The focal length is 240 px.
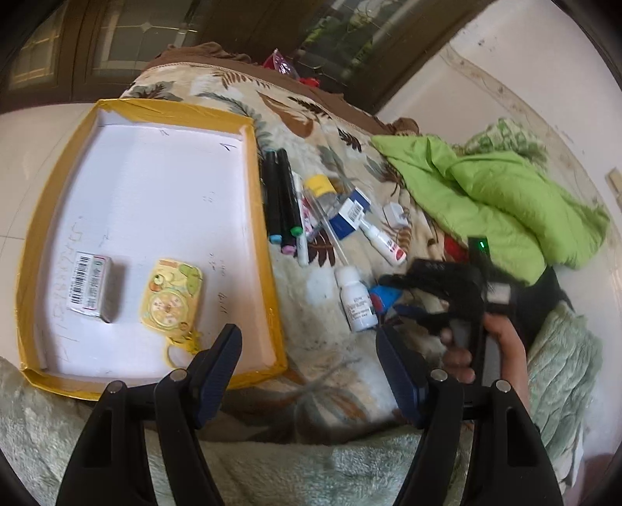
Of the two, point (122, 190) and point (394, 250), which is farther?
point (394, 250)

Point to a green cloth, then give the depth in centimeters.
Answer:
(494, 199), 40.9 centimeters

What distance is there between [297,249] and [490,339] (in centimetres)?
22.7

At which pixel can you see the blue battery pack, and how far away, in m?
(385, 298), 0.304 m

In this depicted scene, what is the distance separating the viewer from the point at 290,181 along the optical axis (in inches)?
11.31

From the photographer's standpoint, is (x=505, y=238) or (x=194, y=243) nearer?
(x=194, y=243)

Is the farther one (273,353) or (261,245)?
(261,245)

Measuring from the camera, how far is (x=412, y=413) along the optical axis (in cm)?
6.5

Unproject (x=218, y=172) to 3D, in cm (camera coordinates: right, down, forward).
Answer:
(-10.8, -10.8, 25.6)

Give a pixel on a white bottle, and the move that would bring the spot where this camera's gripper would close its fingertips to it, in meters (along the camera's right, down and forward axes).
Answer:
(356, 300), offset (0.053, 0.008, 0.135)

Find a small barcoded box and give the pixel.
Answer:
(90, 286)

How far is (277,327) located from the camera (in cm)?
18.4

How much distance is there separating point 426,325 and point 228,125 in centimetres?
37.0

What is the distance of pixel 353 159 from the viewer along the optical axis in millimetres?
469

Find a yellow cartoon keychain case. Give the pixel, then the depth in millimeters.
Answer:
(172, 300), 159 millimeters

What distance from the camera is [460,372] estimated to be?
0.538 ft

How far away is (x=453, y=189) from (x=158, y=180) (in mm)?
615

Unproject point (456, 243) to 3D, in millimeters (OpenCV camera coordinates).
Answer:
(323, -42, 453)

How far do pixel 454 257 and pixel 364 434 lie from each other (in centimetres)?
43.2

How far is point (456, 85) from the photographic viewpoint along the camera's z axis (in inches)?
28.13

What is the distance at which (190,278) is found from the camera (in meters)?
0.17

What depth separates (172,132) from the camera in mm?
239
